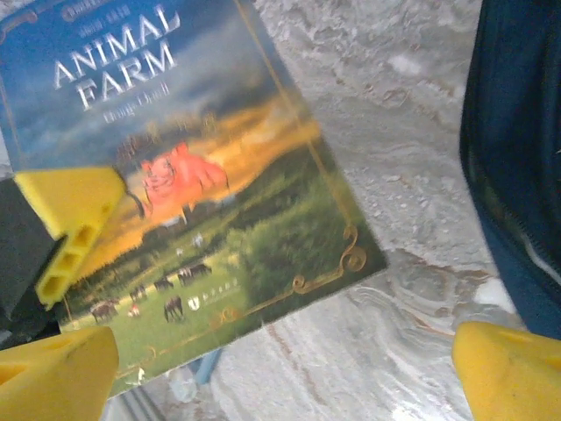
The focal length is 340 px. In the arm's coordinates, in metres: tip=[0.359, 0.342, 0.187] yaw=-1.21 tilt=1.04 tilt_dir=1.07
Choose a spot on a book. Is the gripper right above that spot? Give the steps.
Book: at (238, 227)
Where the gripper would land: (495, 317)
Error right in the picture: about -0.047 m
Error up in the picture: about 0.042 m
Picture right, in the arm's axes = (cos(yaw), sin(yaw)) = (cos(-1.21), sin(-1.21)) = (0.353, -0.936)
Picture up, in the arm's axes = (-sin(yaw), cos(yaw)) = (0.936, 0.353)
Move = error right * picture right + error up * picture up = -0.047 * (0.353, -0.936) + 0.042 * (0.936, 0.353) = (0.023, 0.059) m
New position = tip + move = (0.359, 0.342) + (0.023, 0.059) = (0.382, 0.401) m
Length of the move = sqrt(0.023^2 + 0.059^2) = 0.063 m
Lined up (within 0.02 m)? 0.063 >= 0.02, so no
